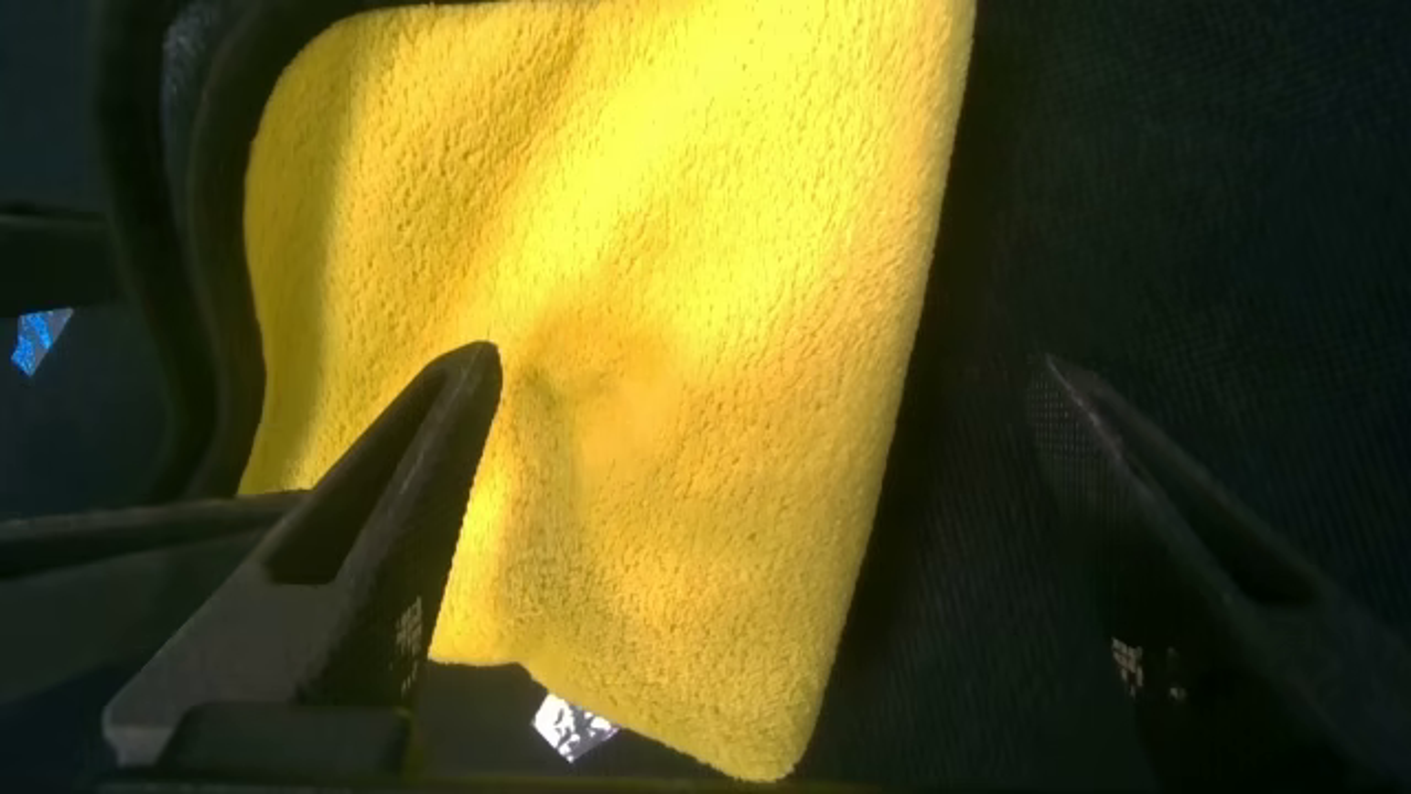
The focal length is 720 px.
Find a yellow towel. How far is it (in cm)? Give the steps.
Location: (640, 329)
Opposite edges: (249, 273), (901, 397)
Apparent size = √((901 - 249)² + (397 - 273)²) = 664 px
Real size ≈ 12.6 cm
Distance from the camera = focal length · real size / apparent size = 720 · 12.6 / 664 = 13.7 cm
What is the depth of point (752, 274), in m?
0.123
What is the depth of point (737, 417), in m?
0.121
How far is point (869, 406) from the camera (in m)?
0.121
